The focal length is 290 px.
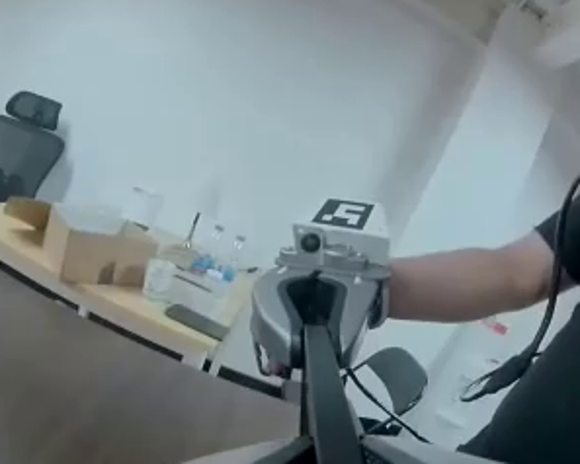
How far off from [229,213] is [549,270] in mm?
1609

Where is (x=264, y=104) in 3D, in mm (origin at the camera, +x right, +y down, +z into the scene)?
(-157, -742, 1726)

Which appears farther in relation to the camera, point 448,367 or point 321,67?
point 321,67

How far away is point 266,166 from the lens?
1742 mm

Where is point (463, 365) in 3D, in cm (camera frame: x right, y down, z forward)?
(96.7, 72.5, 133.5)

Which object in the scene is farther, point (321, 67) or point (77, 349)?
point (321, 67)

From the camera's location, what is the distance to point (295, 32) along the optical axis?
5.577 feet

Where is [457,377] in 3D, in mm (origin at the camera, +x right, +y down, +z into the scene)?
(934, 794, 1327)

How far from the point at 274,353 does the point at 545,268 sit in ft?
1.272

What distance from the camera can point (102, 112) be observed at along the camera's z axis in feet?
5.616

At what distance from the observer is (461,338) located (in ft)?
4.752

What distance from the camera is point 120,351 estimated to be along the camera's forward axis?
497 mm

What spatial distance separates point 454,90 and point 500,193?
0.756 m

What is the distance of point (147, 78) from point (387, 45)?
4.704ft

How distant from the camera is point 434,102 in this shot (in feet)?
5.600

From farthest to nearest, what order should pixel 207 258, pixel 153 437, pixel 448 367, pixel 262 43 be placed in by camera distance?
pixel 262 43, pixel 448 367, pixel 207 258, pixel 153 437

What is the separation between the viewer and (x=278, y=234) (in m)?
1.759

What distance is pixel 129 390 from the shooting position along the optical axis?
1.348 ft

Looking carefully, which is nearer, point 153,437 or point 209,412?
point 153,437

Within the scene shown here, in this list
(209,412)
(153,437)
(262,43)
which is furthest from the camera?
(262,43)

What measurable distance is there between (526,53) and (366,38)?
1.021m

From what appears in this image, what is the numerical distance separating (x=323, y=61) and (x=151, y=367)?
1.807m

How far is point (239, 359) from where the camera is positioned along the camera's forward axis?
1687mm
